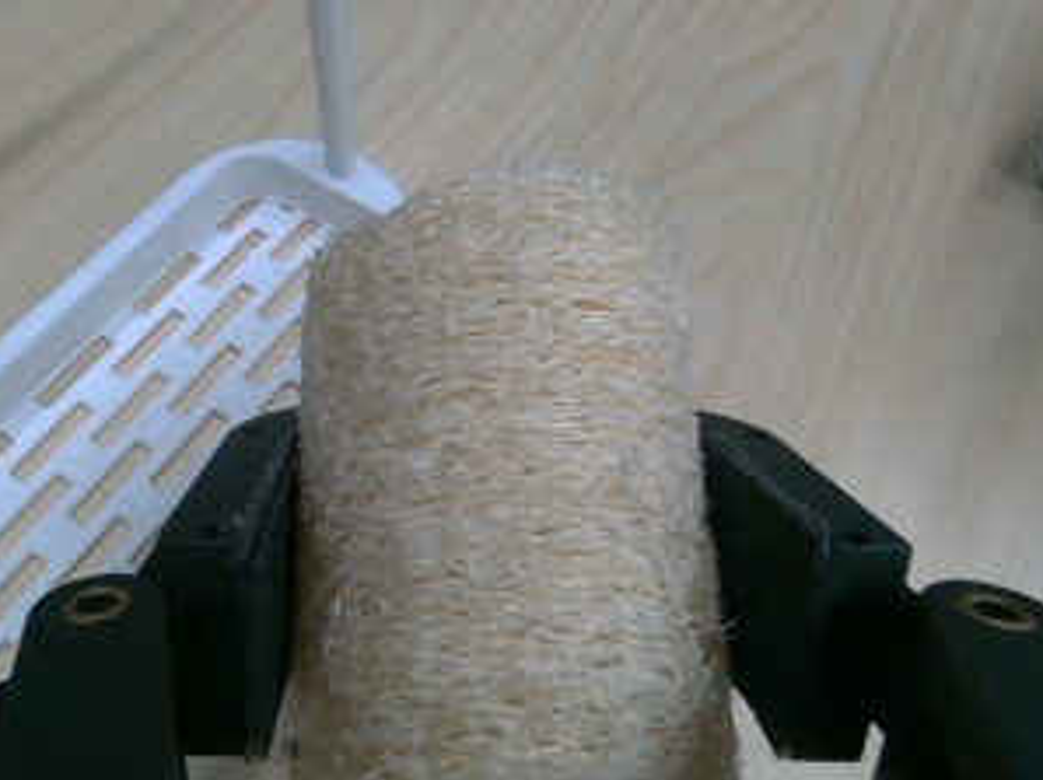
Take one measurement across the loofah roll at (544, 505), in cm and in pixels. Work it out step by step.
True size: about 3.6 cm
Opposite edges: (306, 505), (701, 505)
Size in the image = 701 - 306 = 395 px
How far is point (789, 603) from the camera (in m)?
0.07
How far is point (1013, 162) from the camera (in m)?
0.23
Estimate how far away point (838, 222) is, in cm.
21.3
